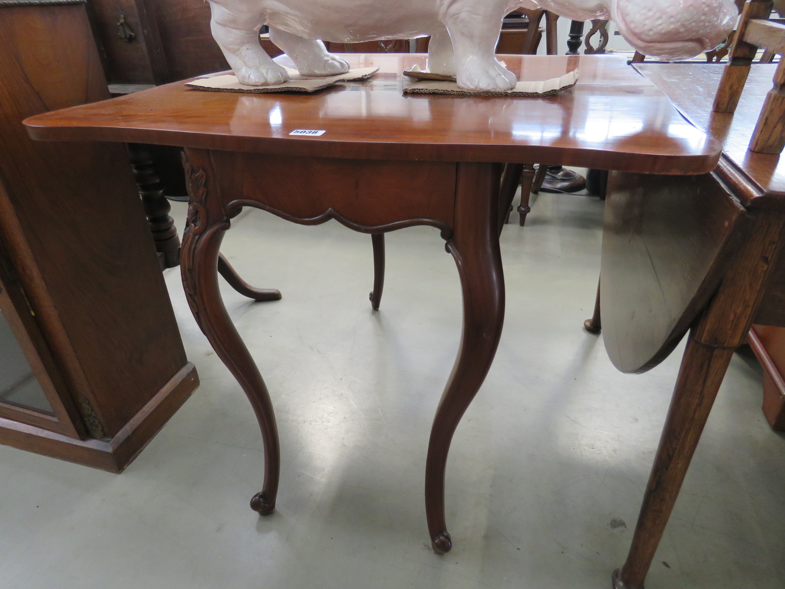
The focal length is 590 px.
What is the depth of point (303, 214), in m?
1.018
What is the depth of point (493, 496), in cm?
148.0
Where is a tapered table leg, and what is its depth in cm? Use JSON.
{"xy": [476, 323], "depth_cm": 102.3}
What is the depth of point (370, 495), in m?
1.493
